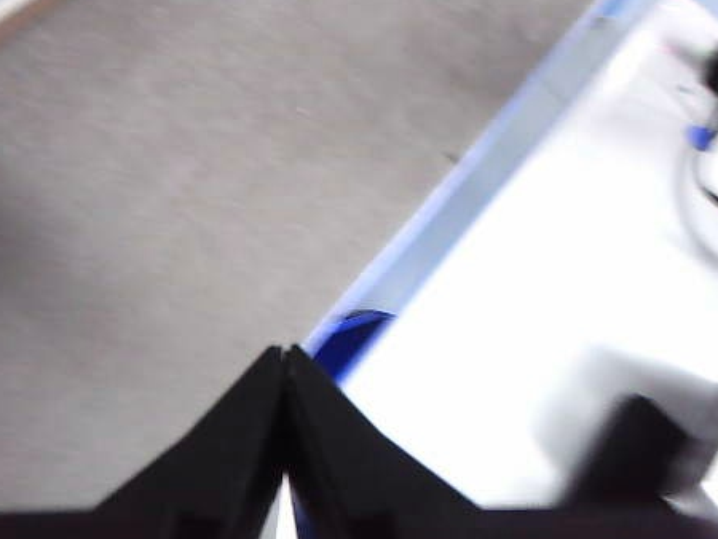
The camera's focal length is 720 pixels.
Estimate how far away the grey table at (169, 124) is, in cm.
41.9
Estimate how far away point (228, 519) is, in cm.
7.8
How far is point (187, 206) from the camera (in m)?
0.403
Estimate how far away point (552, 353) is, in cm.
42.0
